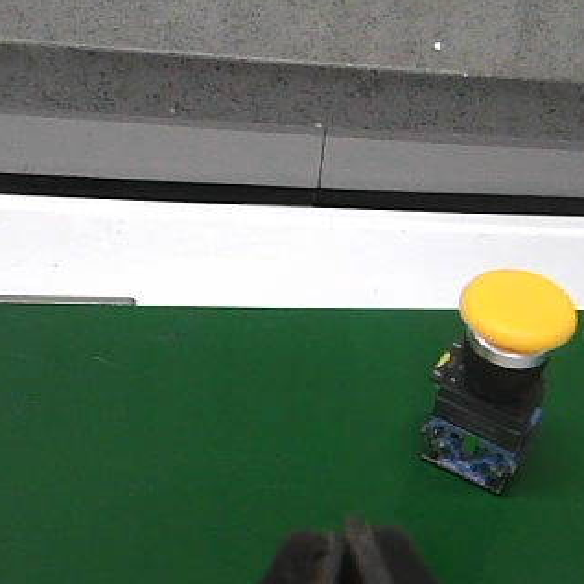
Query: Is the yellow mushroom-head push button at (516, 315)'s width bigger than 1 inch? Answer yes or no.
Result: Yes.
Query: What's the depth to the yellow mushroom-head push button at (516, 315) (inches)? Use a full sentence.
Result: From the lens, the yellow mushroom-head push button at (516, 315) is about 12 inches away.
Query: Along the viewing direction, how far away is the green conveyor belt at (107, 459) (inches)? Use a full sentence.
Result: The green conveyor belt at (107, 459) is at a depth of 13 inches.
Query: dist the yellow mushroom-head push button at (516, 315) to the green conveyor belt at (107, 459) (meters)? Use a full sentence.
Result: The vector from the yellow mushroom-head push button at (516, 315) to the green conveyor belt at (107, 459) has a length of 0.15 meters.
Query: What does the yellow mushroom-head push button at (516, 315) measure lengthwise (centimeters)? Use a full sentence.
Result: Judging from the image, the yellow mushroom-head push button at (516, 315) is about 8 centimeters long.
